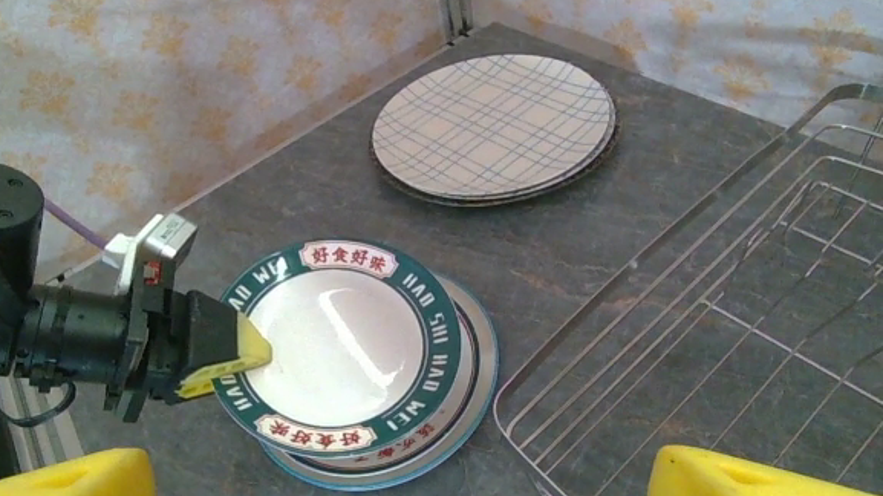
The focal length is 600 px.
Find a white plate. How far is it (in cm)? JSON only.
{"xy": [507, 124], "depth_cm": 64.4}
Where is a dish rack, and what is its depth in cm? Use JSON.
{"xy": [732, 340], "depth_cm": 45.0}
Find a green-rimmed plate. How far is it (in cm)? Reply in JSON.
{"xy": [357, 320], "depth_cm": 45.2}
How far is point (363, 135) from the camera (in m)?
0.73
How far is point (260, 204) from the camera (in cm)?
68.4
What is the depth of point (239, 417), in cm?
38.1
